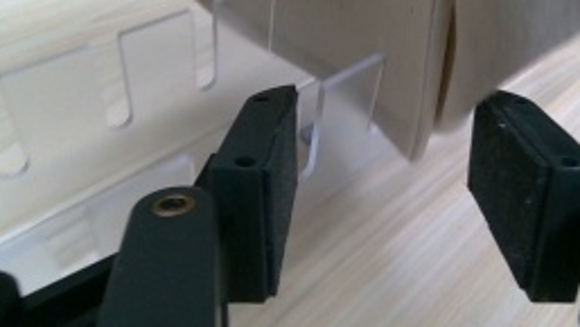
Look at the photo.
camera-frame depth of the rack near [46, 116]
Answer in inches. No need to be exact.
around 7 inches
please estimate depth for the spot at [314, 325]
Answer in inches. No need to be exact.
around 7 inches
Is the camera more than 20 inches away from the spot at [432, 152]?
no
